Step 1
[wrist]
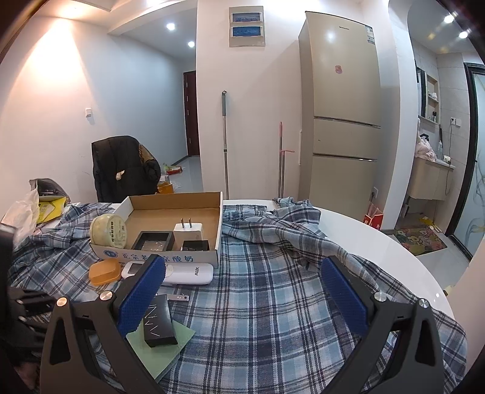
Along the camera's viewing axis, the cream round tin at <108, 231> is 25.1 cm out.
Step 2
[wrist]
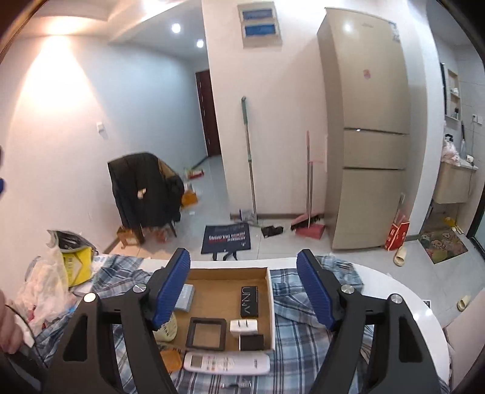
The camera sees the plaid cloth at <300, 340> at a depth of 25.8 cm.
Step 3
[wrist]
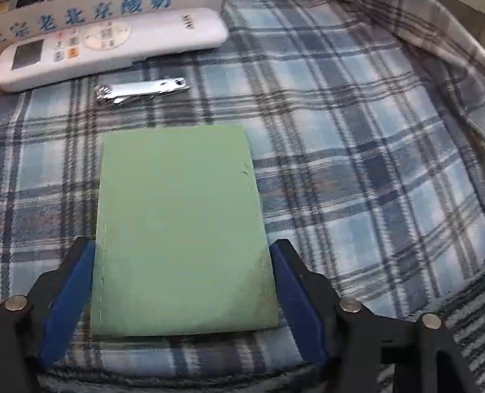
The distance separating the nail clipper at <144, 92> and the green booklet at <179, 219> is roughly 7.6 cm.
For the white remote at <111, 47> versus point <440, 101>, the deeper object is point <440, 101>.
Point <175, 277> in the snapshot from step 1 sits 23.0 cm from the camera.
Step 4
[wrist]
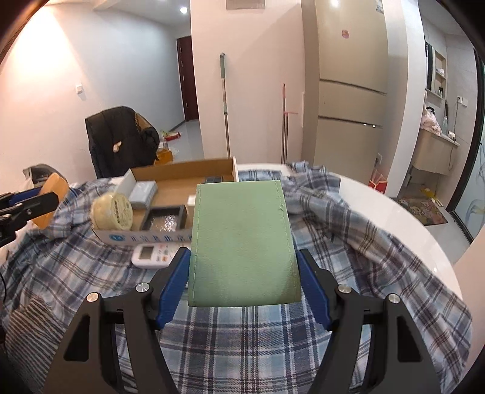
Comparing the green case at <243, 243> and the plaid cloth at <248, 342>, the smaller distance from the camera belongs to the green case.
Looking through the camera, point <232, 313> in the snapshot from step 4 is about 17.5 cm away.
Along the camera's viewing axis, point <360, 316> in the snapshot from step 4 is 5.2 cm out.
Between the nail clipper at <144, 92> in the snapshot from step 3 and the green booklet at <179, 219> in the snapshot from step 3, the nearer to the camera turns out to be the green booklet.
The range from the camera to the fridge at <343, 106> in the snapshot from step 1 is 95.3 cm.
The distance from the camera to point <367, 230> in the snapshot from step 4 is 19.8 cm.
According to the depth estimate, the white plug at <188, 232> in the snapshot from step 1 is 27.6 cm from the camera.
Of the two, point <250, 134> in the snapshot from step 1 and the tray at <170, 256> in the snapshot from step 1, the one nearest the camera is the tray at <170, 256> in the snapshot from step 1.
